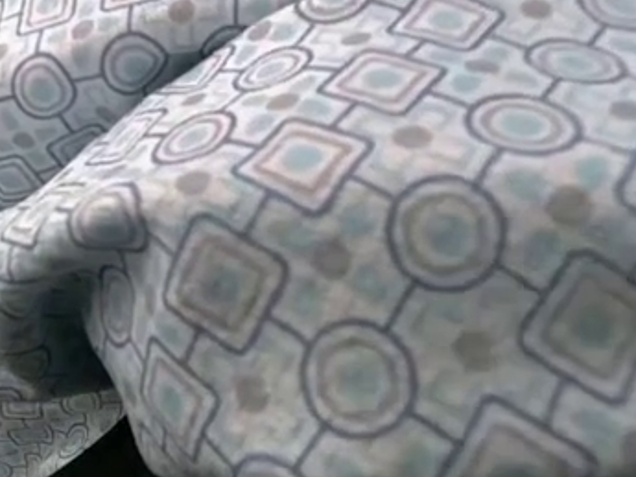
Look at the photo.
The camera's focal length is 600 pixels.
Please tell me the depth of the surface at column 579, row 343 as seen from the camera. Reply in plain English. It's roughly 0.057 metres from the lens.
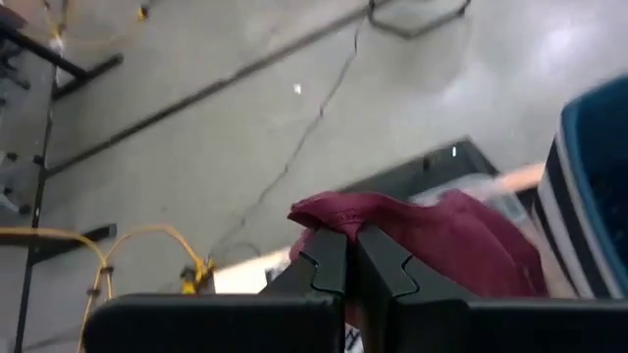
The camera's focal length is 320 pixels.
Please tell me the depth of the surface at column 573, row 160 as seen from the camera. Reply in plain English. It's roughly 0.186 metres from the lens.
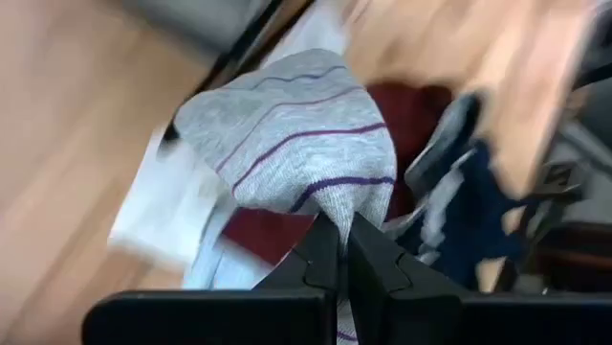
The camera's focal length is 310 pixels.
Please tell me the depth of the surface at column 398, row 22 as seen from the camera. Reply in plain English. It's roughly 0.384 metres from the lens.
